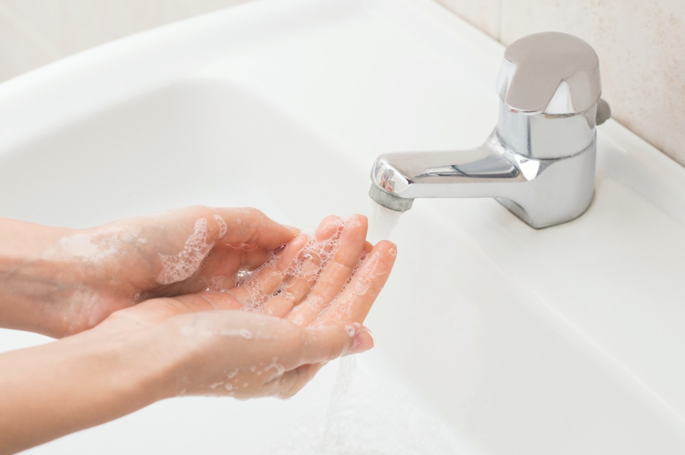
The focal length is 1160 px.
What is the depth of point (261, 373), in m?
0.563
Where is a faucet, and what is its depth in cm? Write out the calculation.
Pixel: (518, 141)
Edge pixels: (397, 210), (601, 85)
Size in the image = sqrt((601 - 397)^2 + (210 - 85)^2) = 239 px
Physical size: about 12.3 cm
Depth = focal length * physical size / size in the image = 1160 * 12.3 / 239 = 59.7 cm
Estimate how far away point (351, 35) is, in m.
0.777
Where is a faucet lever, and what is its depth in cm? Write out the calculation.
Pixel: (549, 75)
Edge pixels: (497, 78), (599, 73)
Size in the image = sqrt((599 - 497)^2 + (78 - 73)^2) = 102 px
Physical size: about 5.1 cm
Depth = focal length * physical size / size in the image = 1160 * 5.1 / 102 = 58.0 cm
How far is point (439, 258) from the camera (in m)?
0.655
